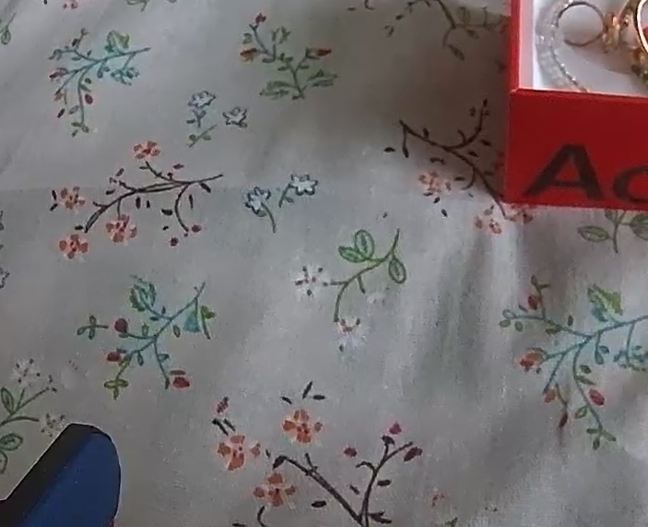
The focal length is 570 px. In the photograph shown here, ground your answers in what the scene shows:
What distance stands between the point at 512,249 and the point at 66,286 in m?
0.149

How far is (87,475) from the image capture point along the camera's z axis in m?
0.107

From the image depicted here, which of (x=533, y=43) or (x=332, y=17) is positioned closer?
(x=533, y=43)

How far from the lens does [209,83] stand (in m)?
0.256

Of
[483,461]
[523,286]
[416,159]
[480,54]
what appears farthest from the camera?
[480,54]

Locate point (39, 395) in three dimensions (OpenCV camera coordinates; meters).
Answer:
(-0.093, 0.043, 0.202)

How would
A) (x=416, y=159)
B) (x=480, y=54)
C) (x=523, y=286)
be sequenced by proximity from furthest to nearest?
(x=480, y=54) → (x=416, y=159) → (x=523, y=286)

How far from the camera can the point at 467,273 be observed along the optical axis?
0.208m

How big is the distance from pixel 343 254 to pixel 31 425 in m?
0.115

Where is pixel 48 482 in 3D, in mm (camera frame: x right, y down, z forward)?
(-44, 35, 97)

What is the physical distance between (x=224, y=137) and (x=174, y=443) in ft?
0.361

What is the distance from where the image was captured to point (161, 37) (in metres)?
0.270

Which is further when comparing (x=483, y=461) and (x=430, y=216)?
(x=430, y=216)

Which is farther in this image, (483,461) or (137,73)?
(137,73)

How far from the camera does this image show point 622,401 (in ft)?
0.595

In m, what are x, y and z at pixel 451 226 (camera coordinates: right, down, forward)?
(0.041, -0.012, 0.215)

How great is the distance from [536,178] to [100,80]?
17.8 centimetres

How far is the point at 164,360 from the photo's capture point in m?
0.203

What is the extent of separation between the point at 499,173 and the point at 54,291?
0.521 feet

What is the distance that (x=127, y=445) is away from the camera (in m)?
0.191

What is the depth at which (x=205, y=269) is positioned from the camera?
217 millimetres

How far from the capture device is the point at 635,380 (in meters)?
0.184

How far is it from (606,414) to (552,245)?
0.058 metres
